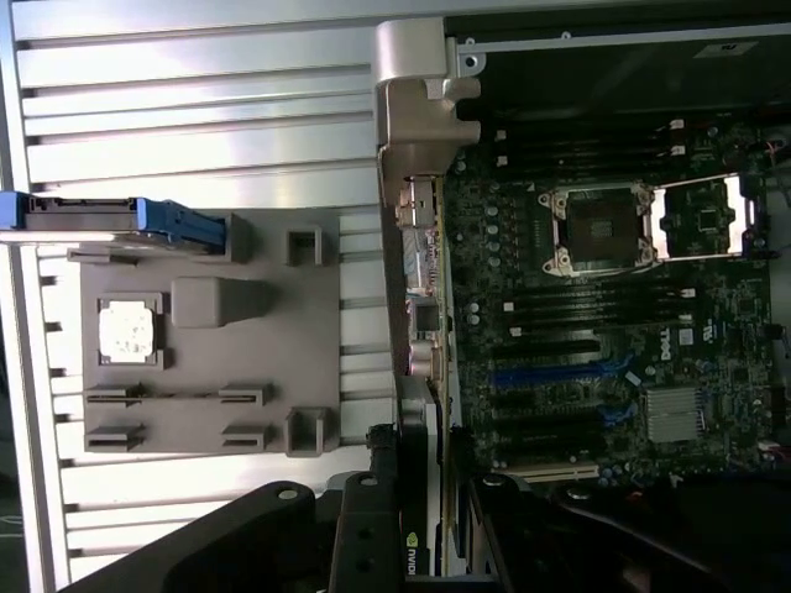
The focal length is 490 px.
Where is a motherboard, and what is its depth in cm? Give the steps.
Pixel: (613, 330)
Edges: (609, 121), (619, 483)
Span in pixels = sqrt((619 - 609)**2 + (483 - 121)**2) = 362 px
True span ~ 30.1 cm
Distance = focal length * true span / span in pixels = 490 * 30.1 / 362 = 40.7 cm
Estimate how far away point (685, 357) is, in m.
0.406
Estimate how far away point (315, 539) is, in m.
0.099
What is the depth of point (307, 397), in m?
0.415
